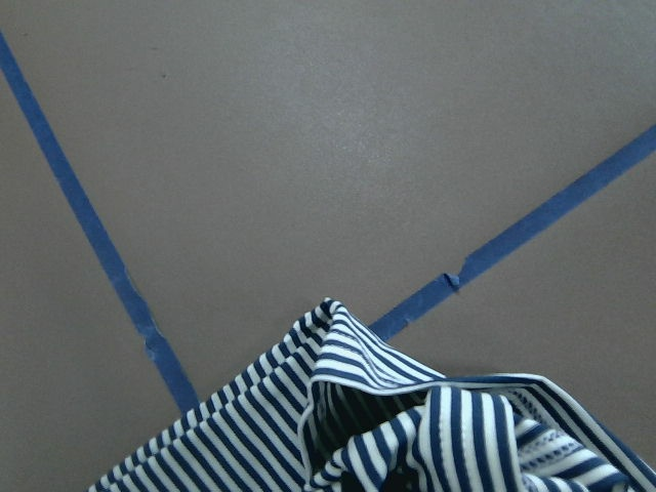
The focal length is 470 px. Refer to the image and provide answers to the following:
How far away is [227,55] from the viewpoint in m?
0.270

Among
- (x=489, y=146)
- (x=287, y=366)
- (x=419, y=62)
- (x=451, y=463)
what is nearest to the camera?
(x=451, y=463)

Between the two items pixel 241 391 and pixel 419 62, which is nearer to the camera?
pixel 241 391

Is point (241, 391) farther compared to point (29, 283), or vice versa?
point (29, 283)

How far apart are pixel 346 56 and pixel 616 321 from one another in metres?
0.185

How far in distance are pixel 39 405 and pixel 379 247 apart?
17.3cm

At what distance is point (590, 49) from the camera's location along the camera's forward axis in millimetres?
243

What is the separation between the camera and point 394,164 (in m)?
0.235

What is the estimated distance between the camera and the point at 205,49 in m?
0.273

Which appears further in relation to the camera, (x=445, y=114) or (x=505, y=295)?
(x=445, y=114)

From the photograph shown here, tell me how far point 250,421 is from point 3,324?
0.451 ft

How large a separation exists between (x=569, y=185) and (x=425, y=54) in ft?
0.331

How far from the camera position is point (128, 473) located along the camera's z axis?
0.196 m

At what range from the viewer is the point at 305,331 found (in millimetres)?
205

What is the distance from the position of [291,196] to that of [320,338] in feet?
0.244

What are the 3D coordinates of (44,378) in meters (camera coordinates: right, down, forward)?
(-0.133, 0.063, 0.221)

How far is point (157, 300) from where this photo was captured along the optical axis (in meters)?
0.227

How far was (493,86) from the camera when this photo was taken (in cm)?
24.3

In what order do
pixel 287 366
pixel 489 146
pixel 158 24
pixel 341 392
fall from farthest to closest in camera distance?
pixel 158 24
pixel 489 146
pixel 287 366
pixel 341 392

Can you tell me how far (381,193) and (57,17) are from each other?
0.776ft

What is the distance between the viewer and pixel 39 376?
8.74 inches

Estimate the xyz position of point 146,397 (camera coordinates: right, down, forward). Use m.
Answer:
(-0.082, 0.069, 0.213)

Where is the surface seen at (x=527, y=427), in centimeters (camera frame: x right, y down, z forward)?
(6.3, 5.8, 15.1)
